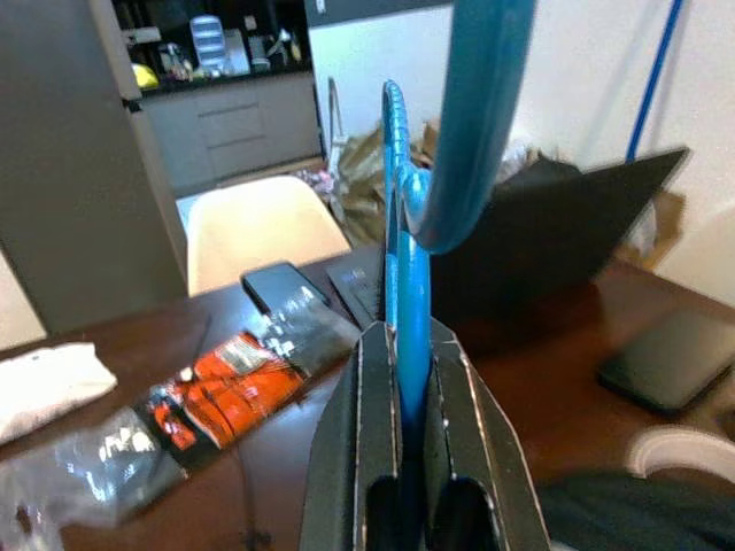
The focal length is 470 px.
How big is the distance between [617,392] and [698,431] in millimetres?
61

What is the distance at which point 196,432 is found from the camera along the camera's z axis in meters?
0.379

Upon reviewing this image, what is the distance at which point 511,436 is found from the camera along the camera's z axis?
0.073 meters

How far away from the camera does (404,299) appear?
0.088 meters

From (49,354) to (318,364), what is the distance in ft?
0.871

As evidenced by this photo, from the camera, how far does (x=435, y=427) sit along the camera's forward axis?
0.245 ft

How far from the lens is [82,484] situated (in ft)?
1.110

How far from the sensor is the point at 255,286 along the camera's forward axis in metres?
0.597

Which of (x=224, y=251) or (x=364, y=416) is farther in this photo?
(x=224, y=251)

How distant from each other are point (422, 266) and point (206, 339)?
45.8 cm

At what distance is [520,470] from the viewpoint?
0.068 metres

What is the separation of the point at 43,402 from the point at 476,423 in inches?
18.36

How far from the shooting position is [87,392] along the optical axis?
432 millimetres

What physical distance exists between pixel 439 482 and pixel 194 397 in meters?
0.389

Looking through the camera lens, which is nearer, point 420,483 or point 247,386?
point 420,483

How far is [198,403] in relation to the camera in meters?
0.404

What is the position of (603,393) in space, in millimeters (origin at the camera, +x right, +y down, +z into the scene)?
(198, 101, 397)

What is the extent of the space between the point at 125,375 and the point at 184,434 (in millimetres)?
120

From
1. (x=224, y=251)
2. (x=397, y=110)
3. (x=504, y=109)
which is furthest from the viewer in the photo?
(x=224, y=251)

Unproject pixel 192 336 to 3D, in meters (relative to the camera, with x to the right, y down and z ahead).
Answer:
(-0.194, 0.068, 0.508)

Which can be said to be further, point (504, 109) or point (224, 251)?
point (224, 251)

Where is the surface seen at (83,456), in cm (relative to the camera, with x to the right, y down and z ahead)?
(-22.3, 14.1, 36.1)

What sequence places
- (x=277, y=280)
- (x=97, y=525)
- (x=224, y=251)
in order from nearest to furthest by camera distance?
(x=97, y=525), (x=277, y=280), (x=224, y=251)
